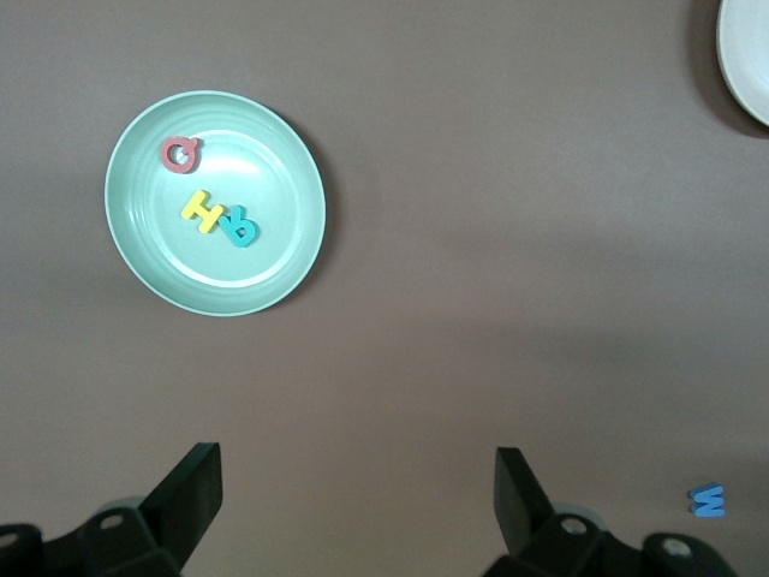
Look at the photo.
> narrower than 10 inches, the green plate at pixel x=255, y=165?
yes
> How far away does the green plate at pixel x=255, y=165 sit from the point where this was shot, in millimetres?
423 millimetres
